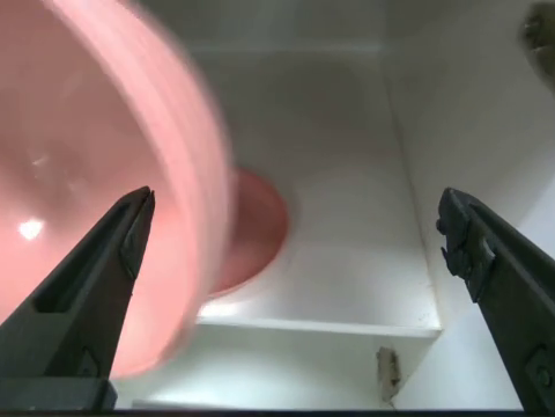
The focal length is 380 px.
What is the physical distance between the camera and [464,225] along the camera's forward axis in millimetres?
107

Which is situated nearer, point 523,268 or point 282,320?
point 523,268

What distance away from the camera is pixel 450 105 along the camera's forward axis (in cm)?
33.8

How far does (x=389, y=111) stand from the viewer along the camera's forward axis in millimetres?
493

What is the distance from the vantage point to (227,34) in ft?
2.084

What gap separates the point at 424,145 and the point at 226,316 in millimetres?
266

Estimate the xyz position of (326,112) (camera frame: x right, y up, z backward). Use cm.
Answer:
(6.5, 12.4, -49.8)

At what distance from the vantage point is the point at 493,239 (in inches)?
3.77

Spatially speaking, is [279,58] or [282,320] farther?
[279,58]

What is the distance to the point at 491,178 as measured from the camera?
0.859ft

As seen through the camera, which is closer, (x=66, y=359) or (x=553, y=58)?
(x=66, y=359)

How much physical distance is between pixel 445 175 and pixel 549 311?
0.291 meters

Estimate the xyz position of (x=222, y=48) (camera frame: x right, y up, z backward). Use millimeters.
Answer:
(-91, 266, -632)

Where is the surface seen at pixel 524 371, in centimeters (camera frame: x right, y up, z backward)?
(5.4, -3.6, -8.3)

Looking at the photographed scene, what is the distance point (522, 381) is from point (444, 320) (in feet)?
0.816

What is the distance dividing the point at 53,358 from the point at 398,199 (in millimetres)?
370

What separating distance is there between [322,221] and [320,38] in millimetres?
375

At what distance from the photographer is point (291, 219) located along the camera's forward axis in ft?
1.255

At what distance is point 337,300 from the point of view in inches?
12.84

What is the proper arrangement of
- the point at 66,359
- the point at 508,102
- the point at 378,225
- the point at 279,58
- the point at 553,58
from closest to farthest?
the point at 66,359, the point at 553,58, the point at 508,102, the point at 378,225, the point at 279,58

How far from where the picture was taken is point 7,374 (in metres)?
0.061

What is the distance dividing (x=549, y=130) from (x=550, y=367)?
0.573 ft

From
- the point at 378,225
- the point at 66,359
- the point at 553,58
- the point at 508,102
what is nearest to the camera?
the point at 66,359
